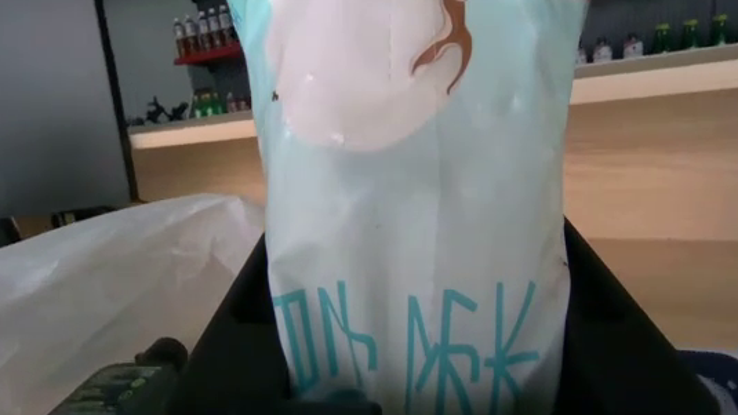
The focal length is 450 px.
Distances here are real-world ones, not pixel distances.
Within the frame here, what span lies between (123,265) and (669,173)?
0.453m

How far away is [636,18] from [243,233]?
170.1 centimetres

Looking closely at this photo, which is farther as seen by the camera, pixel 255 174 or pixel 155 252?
pixel 255 174

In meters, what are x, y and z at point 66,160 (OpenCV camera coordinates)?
(-0.390, -0.060, 0.593)

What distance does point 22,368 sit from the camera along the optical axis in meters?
0.334

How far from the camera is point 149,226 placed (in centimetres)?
32.4

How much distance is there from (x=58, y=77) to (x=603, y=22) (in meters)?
1.647

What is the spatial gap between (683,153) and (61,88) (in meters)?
0.694

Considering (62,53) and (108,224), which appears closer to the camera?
(108,224)

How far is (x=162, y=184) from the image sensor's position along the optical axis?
73.1cm

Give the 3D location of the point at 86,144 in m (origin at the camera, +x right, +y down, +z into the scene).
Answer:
(-0.356, -0.080, 0.578)

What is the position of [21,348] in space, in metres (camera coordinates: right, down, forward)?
(-0.244, 0.099, 0.323)

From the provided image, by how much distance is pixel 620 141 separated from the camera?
1.304 feet

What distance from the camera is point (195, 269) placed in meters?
0.340

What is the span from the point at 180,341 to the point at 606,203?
39.3 centimetres

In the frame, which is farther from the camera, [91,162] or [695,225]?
[91,162]

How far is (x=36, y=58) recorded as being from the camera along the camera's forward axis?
1.917 ft

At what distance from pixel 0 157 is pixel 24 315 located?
17.63 inches

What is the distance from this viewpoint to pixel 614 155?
0.404 m

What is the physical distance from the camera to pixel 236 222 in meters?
0.327

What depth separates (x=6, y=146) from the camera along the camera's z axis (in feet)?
2.043
